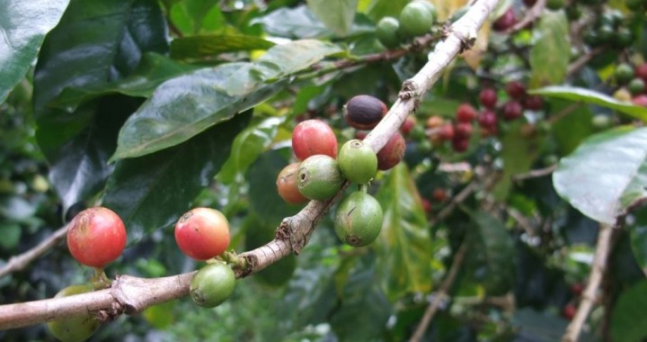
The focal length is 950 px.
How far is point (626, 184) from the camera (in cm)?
27.5
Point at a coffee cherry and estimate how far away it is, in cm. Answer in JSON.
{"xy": [96, 237], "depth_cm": 21.5}
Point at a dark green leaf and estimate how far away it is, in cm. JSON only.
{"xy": [169, 178], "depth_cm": 28.1}
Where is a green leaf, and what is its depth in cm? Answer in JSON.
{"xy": [186, 111], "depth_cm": 27.4}
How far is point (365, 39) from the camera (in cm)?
35.0
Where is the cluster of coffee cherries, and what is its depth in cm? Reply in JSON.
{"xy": [339, 169], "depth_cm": 21.7}
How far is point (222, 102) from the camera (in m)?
0.28
